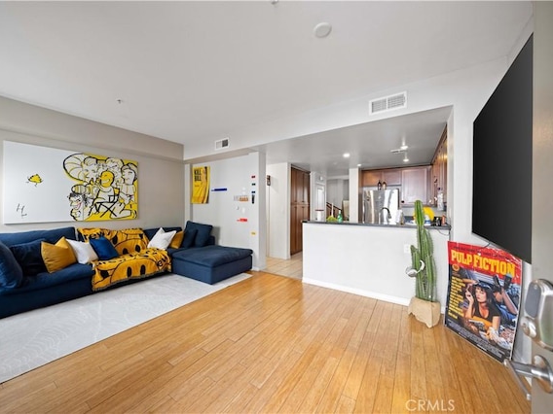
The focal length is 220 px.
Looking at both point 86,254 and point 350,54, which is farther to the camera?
point 86,254

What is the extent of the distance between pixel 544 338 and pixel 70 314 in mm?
3653

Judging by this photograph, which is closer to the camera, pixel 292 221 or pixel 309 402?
pixel 309 402

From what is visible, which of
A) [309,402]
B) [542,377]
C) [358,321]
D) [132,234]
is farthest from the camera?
[132,234]

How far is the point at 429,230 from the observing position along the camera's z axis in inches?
109

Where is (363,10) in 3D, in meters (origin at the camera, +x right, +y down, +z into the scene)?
(0.63, -1.45, 1.67)

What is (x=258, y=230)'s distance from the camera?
431 centimetres

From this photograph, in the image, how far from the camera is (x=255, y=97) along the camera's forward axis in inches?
116

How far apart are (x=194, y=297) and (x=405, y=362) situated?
2447 millimetres

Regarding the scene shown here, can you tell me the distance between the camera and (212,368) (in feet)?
5.62

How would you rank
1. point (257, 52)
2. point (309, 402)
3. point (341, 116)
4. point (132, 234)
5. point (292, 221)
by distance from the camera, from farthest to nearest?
point (292, 221)
point (132, 234)
point (341, 116)
point (257, 52)
point (309, 402)

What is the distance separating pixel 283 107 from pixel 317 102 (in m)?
0.49

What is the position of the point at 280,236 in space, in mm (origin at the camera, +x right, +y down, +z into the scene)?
(78, 723, 5472)

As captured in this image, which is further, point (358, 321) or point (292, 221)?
point (292, 221)

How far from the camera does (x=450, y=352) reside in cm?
202

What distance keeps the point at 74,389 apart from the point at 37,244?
245 cm

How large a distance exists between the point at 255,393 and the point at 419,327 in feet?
6.05

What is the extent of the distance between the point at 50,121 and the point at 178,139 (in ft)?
6.61

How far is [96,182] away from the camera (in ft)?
12.4

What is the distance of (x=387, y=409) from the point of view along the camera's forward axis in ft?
4.73

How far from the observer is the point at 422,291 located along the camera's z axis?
263cm

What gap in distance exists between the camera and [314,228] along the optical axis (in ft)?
12.1

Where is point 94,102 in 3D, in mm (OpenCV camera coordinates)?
(-2520, -1450, 2899)
